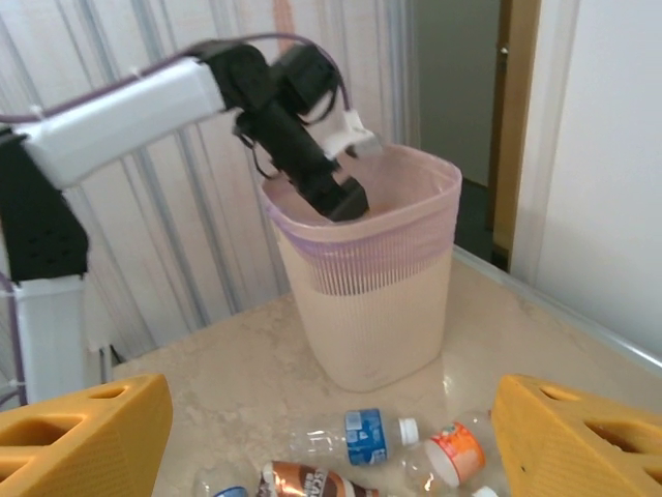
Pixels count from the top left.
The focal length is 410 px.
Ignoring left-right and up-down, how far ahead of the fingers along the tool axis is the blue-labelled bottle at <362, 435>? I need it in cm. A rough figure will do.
Still 27 cm.
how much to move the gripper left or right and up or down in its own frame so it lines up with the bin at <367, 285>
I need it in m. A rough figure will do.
It's 0.04 m to the right and 0.20 m down.
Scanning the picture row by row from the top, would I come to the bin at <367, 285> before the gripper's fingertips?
Yes.
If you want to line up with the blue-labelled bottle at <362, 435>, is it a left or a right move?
Hmm, right.
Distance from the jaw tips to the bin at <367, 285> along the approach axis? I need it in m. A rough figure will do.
0.36 m forward.
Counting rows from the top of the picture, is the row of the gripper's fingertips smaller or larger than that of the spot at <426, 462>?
The row number is smaller for the gripper's fingertips.
